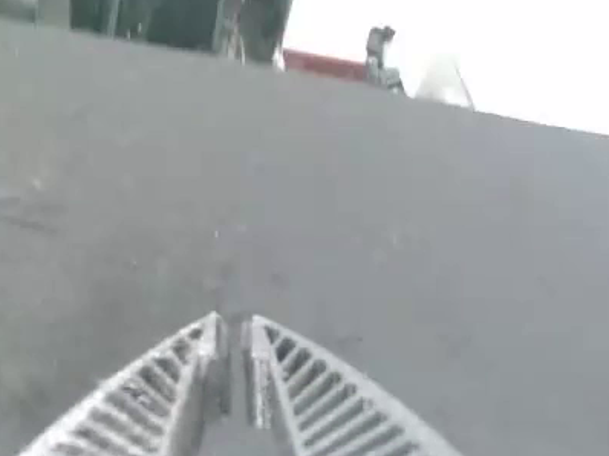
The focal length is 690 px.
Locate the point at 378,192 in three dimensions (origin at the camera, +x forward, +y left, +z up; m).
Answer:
(0.399, -0.043, 0.021)

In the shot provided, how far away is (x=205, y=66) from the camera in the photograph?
0.45m

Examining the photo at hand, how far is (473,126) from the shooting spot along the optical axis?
0.47 metres

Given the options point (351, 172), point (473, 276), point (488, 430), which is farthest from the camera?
point (351, 172)

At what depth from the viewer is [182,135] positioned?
398 millimetres

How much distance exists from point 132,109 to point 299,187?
110 millimetres

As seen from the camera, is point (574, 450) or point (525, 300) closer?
point (574, 450)

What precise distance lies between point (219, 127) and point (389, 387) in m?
0.19

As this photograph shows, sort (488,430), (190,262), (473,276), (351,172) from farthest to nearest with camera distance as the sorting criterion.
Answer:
(351,172)
(473,276)
(190,262)
(488,430)

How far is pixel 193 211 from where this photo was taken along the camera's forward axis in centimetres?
35.7

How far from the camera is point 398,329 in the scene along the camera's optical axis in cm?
33.2

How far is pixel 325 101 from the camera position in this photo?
45.1cm

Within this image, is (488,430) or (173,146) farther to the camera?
(173,146)

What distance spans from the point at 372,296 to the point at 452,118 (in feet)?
0.58

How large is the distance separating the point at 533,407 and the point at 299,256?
128 millimetres

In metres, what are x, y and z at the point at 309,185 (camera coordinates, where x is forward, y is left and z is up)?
(0.390, -0.003, 0.024)

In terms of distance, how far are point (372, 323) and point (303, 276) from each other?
0.04 metres

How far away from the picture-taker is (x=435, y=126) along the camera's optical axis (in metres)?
0.46

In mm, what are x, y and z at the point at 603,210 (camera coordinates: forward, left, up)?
(432, -183, 11)

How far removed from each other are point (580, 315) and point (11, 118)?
12.61 inches

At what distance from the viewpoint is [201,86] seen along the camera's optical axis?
1.421 feet

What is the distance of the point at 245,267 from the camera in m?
0.34
